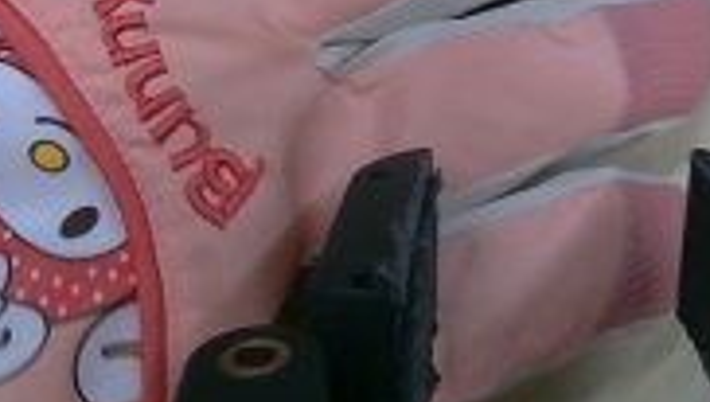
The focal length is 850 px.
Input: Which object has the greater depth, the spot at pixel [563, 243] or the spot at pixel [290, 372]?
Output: the spot at pixel [563, 243]
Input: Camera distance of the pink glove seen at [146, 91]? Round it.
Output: 11 cm
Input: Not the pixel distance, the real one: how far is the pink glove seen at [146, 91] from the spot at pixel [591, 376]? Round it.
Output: 7 cm
